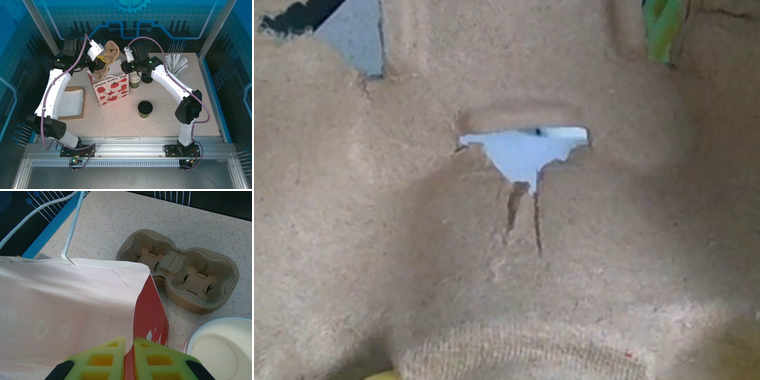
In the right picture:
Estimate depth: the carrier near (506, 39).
The depth is 11.7 cm.
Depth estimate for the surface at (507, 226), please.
The camera is 10.1 cm from the surface at (507, 226).
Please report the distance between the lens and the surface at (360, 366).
Close to 9.5 cm.
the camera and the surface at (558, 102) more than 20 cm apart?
Nope
